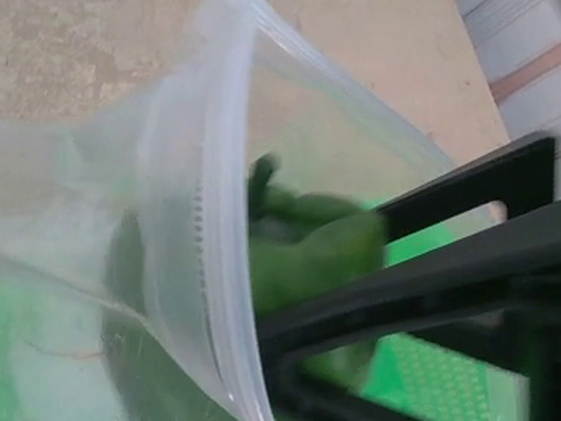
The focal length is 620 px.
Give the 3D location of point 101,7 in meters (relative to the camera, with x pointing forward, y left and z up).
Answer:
(0.510, 0.142, 0.160)

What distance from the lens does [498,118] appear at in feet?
2.599

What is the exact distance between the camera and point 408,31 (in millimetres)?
745

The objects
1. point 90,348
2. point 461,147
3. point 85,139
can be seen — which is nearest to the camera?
point 90,348

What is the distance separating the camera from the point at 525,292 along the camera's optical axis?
0.108 metres

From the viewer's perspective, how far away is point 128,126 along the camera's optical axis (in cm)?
48.4

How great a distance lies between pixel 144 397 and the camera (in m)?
0.400

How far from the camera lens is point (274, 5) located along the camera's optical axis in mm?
627

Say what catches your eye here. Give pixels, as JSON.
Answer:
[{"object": "zipper", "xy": [207, 228]}]

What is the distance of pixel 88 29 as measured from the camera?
496mm

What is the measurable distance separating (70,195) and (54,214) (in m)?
0.020

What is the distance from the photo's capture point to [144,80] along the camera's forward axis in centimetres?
50.8

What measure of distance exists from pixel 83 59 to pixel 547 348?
1.466 feet

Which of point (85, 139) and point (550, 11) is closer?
point (85, 139)

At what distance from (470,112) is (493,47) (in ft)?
0.533

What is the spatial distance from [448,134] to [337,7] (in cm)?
18.9

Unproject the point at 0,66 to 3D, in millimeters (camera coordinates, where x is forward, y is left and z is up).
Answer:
(444, 195, 100)

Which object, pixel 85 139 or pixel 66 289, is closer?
pixel 66 289
